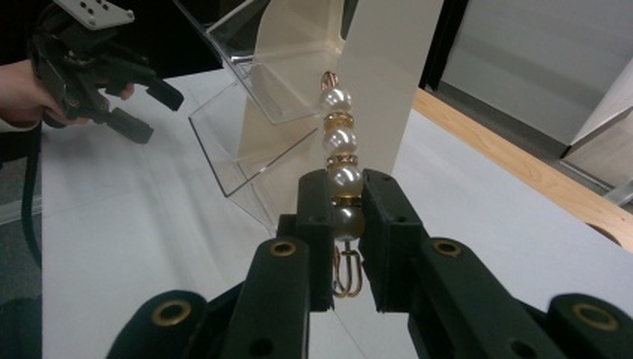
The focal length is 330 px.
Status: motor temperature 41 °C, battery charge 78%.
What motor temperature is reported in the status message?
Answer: The reported motor temperature is 41 °C.
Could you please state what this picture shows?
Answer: The picture shows a black gripper holding a pearl-like beaded ornament above a white surface, near a clear plastic holder.
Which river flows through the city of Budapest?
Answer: The Danube
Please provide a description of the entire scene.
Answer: In the foreground, a black gripper holds a strand of pearl-like beads with gold-coloured spacers and a wire loop at one end. Behind it, a clear plastic holder and a beige panel stand on a white surface with a wooden edge. At the left, a person's hand is beside another black gripping device.
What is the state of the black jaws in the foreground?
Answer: Closed around an object
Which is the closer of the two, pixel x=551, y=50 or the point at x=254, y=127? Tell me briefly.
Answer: The point at x=254, y=127 is the nearer one.
